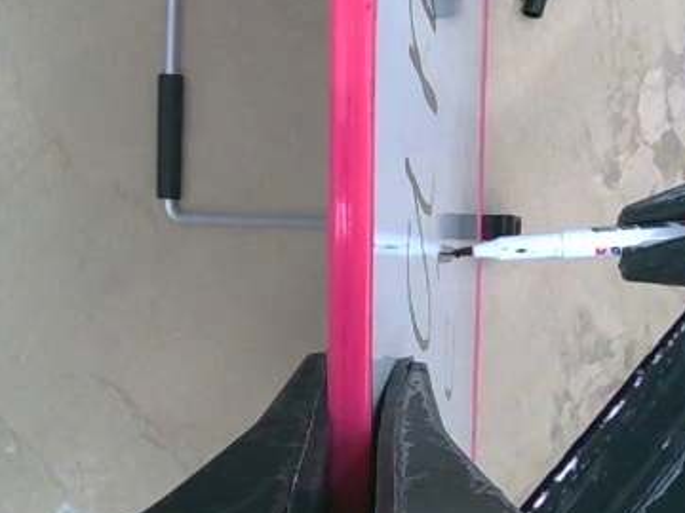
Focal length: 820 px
- i need the depth for the spot at pixel column 177, row 198
Report lengths in meters. No need to be exact. Just the number.
= 0.36
- how much deeper in the frame is the spot at pixel column 408, row 19 than the spot at pixel column 408, row 417
Report lengths in meters. No need to be exact. Just the number.
= 0.03
- Depth of the spot at pixel column 189, row 152 from the viewer (meters)? No need to be exact. Just the number.
= 0.36
- Could you estimate how far the spot at pixel column 349, row 477 is from the camera (meters)? No need to be exact. Just the number.
= 0.11
- Distance from camera to the spot at pixel column 56, row 219: does it exceed 0.19 metres? Answer yes or no.
= Yes.
